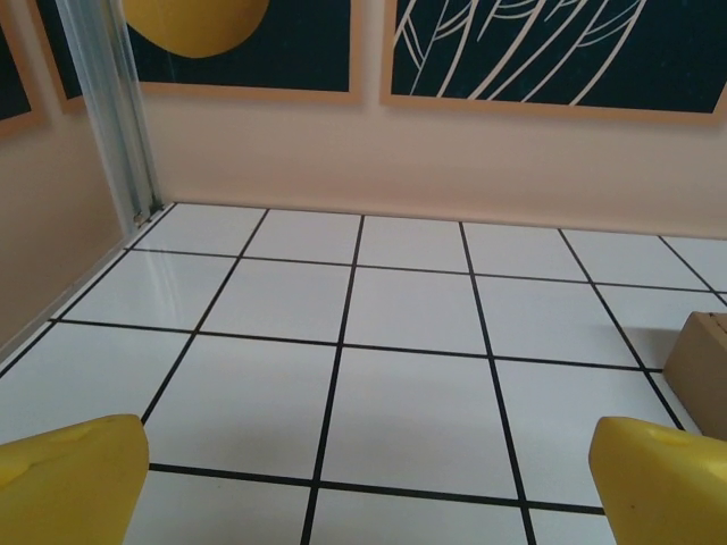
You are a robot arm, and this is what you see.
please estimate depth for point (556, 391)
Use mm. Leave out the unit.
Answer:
272
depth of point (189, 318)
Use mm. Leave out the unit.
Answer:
317
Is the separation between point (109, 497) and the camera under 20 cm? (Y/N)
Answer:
Y
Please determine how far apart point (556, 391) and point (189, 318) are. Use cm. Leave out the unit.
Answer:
24.8
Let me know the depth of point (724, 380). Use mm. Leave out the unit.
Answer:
238
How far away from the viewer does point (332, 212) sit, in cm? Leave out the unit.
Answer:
51.2
